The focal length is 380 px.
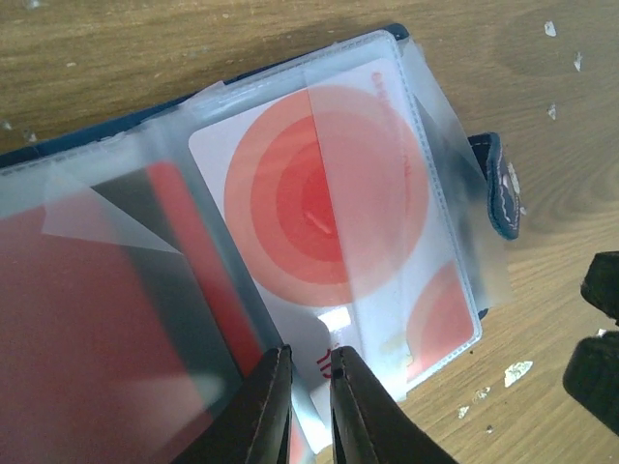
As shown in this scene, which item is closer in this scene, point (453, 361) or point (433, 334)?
point (433, 334)

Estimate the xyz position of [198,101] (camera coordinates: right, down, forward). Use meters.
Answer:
(-0.022, -0.027, 0.077)

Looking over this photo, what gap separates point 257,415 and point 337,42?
0.314 feet

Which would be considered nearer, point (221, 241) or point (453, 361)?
point (221, 241)

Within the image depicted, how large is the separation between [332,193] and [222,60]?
1.66 inches

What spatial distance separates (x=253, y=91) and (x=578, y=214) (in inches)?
6.32

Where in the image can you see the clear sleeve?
[455, 222]

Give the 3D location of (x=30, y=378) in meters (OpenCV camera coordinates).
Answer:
(-0.053, 0.027, 0.071)

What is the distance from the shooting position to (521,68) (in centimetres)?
14.2

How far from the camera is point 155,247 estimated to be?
3.04 inches

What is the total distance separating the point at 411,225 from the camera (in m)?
0.099

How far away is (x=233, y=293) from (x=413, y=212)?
1.97 inches

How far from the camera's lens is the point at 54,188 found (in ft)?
0.230

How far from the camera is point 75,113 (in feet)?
0.259

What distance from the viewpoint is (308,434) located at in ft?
0.316

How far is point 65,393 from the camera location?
0.242 feet

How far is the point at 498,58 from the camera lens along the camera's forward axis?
0.136 meters

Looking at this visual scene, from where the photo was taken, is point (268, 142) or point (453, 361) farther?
point (453, 361)
